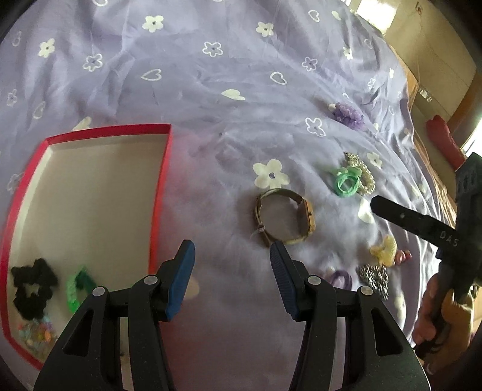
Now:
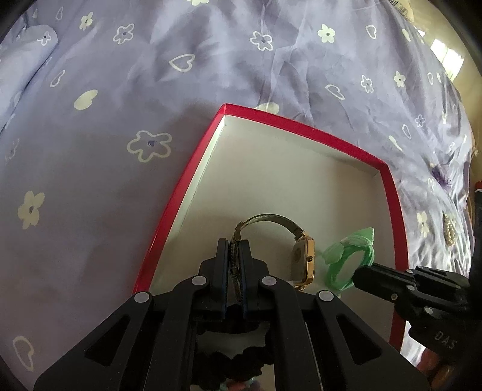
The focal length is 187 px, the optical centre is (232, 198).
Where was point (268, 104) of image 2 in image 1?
[84, 119]
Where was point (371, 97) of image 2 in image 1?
[218, 60]
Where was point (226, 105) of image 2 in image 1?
[47, 139]
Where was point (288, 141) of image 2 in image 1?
[82, 147]
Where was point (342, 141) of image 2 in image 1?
[115, 127]
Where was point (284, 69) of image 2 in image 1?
[107, 79]
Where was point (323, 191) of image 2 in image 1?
[94, 178]
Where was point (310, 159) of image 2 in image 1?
[93, 155]
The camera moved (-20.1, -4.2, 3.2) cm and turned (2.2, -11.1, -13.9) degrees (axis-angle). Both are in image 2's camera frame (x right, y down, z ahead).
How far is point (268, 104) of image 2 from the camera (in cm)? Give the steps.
In image 1: (84, 119)
Lens distortion: too large to triangulate
Estimated depth ≈ 21.5 cm
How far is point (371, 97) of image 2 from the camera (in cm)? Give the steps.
In image 1: (218, 60)
Lens distortion: too large to triangulate
Estimated depth ≈ 26.7 cm
